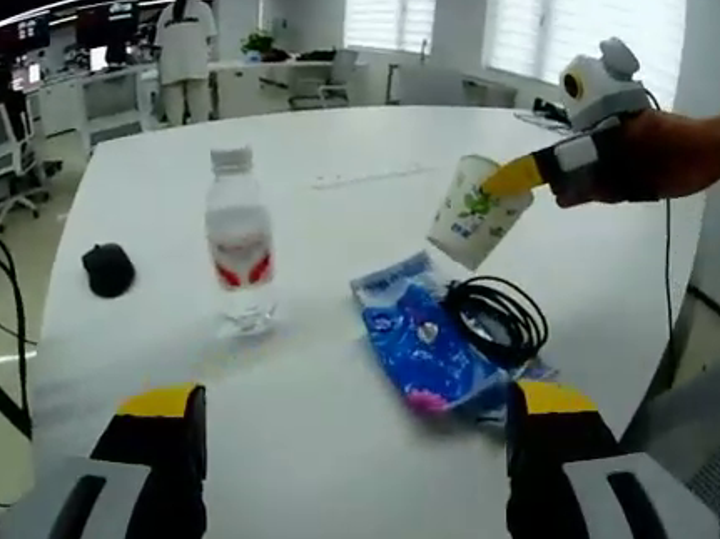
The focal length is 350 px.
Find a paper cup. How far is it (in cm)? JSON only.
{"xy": [471, 222], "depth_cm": 27.7}
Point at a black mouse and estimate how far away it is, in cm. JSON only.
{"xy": [107, 267], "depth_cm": 33.6}
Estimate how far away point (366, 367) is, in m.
0.300
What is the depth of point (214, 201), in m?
0.256
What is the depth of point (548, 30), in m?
2.220
